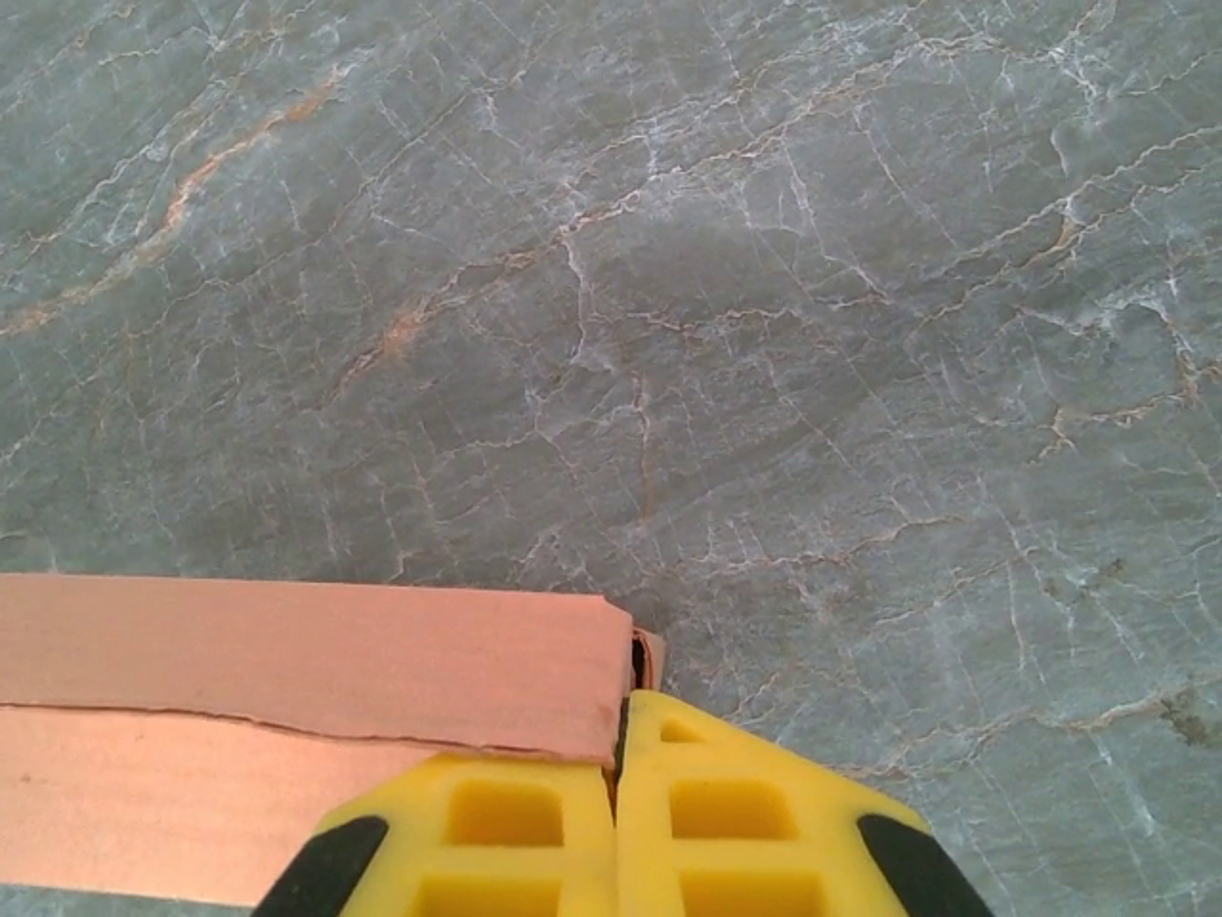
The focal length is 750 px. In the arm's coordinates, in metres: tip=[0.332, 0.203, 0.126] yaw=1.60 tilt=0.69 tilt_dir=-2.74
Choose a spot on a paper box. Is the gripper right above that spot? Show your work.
Paper box: at (287, 660)
Where the gripper would land: (743, 657)
Error right in the picture ~ -0.046 m
Error up in the picture ~ 0.008 m
Picture right, in the arm's axes = (cos(yaw), sin(yaw)) = (cos(1.60), sin(1.60)) = (-0.029, 1.000)
Picture up, in the arm's axes = (-sin(yaw), cos(yaw)) = (-1.000, -0.029)
Move = error right * picture right + error up * picture up = -0.046 * (-0.029, 1.000) + 0.008 * (-1.000, -0.029) = (-0.007, -0.046) m
New position = tip + move = (0.332, 0.203) + (-0.007, -0.046) = (0.325, 0.157) m
Distance to move = sqrt((-0.007)**2 + (-0.046)**2) = 0.047 m
Lined up (within 0.02 m)? 0.047 >= 0.02, so no
